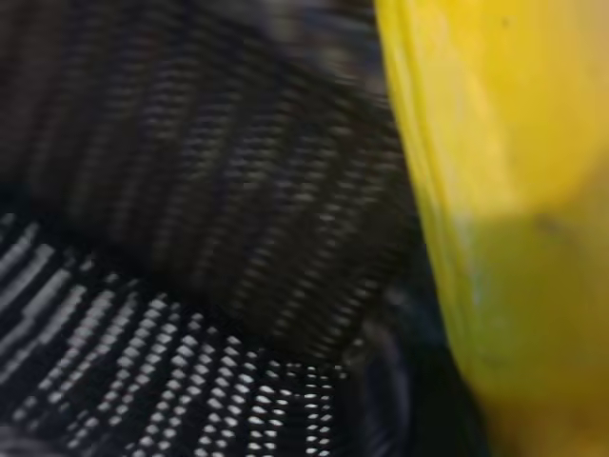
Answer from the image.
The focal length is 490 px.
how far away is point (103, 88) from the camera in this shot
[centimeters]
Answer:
25.5 cm
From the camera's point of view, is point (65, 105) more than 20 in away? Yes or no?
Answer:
No
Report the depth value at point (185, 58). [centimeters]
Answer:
24.7 cm
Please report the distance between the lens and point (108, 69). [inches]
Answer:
9.9 in
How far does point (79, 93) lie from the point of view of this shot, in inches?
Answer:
10.1 in
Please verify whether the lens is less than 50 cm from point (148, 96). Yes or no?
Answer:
Yes
